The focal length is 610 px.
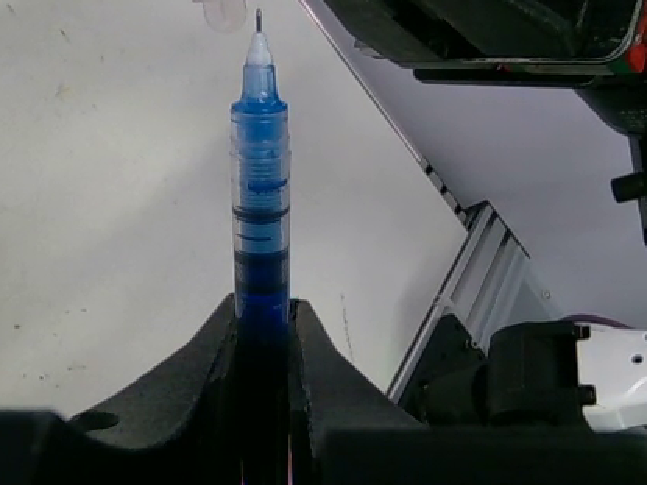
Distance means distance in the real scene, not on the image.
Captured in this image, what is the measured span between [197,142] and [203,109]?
0.109ft

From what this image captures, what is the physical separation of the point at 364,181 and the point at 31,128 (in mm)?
311

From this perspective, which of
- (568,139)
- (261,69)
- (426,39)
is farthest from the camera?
(568,139)

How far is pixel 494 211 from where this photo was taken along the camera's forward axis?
73.9 cm

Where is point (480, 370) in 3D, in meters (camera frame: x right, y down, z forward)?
(0.124, 0.101, 0.489)

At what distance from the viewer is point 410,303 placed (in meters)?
0.577

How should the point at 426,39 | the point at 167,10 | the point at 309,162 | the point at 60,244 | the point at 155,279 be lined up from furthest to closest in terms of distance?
the point at 309,162 → the point at 167,10 → the point at 155,279 → the point at 60,244 → the point at 426,39

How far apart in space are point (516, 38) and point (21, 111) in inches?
13.73

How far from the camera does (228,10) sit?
0.089m

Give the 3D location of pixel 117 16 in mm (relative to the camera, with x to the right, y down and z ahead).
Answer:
(-157, -173, 456)

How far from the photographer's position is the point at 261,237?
102 millimetres

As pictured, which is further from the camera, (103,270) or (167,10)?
(167,10)

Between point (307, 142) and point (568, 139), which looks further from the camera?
point (568, 139)

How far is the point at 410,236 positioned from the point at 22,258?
373 mm

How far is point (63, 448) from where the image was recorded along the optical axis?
37 millimetres

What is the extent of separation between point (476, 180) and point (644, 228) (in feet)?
1.591

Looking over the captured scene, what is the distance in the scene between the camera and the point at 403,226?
61.1cm

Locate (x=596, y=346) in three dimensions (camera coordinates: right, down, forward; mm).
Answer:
(184, 71, 421)

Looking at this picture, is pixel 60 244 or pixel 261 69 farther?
pixel 60 244

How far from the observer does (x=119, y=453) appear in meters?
0.041

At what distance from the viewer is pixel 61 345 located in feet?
1.139

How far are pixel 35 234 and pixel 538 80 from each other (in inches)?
12.28

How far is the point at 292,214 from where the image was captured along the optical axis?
0.511 metres
